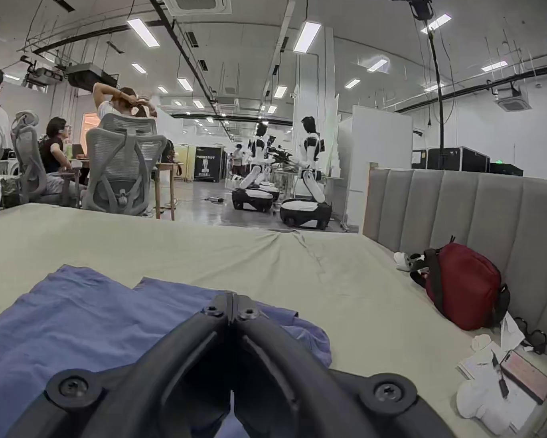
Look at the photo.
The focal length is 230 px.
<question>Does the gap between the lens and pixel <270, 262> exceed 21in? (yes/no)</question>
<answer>Yes.</answer>
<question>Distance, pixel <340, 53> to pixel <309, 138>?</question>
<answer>I get 199.4in.</answer>
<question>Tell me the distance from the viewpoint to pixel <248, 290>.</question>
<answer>Roughly 21.0in.</answer>
